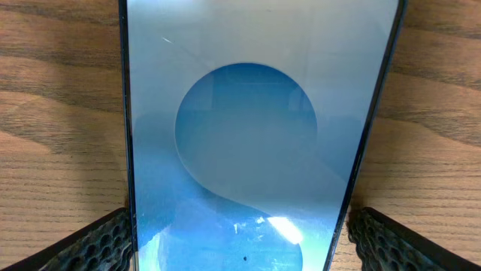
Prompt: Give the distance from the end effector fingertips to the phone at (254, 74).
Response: Estimated at 5.7 cm.

